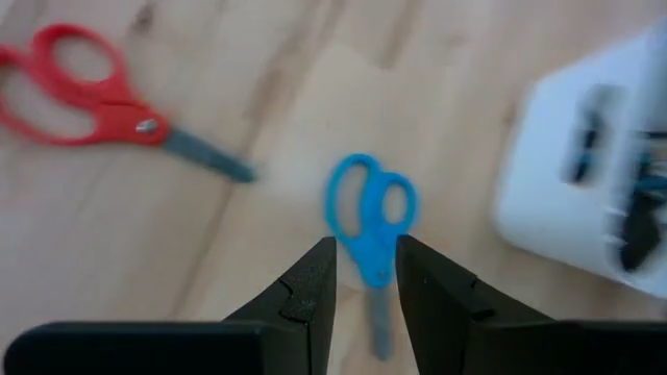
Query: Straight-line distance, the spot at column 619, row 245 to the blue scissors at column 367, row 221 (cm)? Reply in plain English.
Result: distance from the spot at column 619, row 245 to the blue scissors at column 367, row 221 is roughly 20.4cm
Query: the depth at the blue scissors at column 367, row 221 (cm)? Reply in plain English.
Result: The distance from the camera to the blue scissors at column 367, row 221 is 20.0cm.
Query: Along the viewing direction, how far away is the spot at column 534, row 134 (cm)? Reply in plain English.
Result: The range from the camera to the spot at column 534, row 134 is 21.7cm.
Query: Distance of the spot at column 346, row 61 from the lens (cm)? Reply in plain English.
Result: Relative to the camera, the spot at column 346, row 61 sits at a depth of 19.8cm.
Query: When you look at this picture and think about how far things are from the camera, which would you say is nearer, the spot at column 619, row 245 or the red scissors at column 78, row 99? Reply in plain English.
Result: For the spot at column 619, row 245 versus the red scissors at column 78, row 99, closer to the camera is the red scissors at column 78, row 99.
